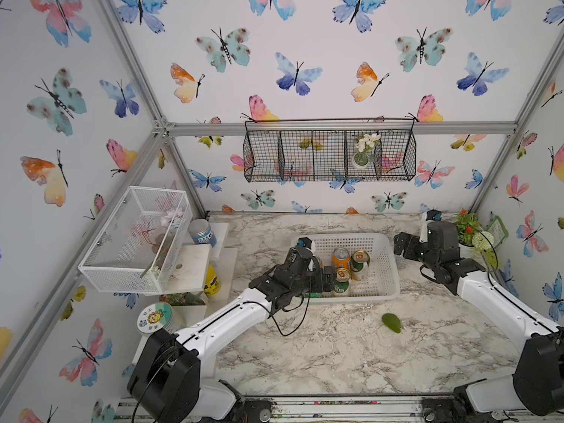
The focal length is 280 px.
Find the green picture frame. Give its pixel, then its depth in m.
(497, 227), 1.104 m
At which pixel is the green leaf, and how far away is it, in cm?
(393, 323), 91.1 cm
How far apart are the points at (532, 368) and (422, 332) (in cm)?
48.0
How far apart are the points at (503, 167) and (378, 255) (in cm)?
57.4
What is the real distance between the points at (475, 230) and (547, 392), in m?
0.633
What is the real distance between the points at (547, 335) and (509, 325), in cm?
5.3
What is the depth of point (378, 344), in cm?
88.1
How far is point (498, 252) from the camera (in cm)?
112.0
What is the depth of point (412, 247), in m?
0.781
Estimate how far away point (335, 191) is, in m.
1.177
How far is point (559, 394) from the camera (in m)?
0.426
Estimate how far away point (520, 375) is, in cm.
46.1
